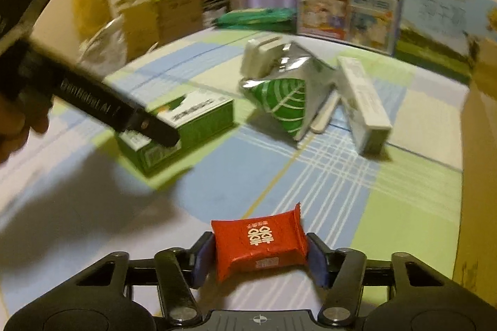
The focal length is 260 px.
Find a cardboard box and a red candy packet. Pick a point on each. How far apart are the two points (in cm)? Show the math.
Cardboard box: pixel (199, 114), depth ≈ 23.7 cm
Red candy packet: pixel (264, 242), depth ≈ 13.1 cm
Offset across the image ≈ 10.9 cm
Depth offset = 23.7 − 13.1 = 10.6 cm
Straight-line distance = √(offset across the image² + depth offset²) = √(10.9² + 10.6²) = 15.2 cm
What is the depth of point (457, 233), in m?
0.163
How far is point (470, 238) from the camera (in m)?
0.133
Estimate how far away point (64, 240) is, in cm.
16.7
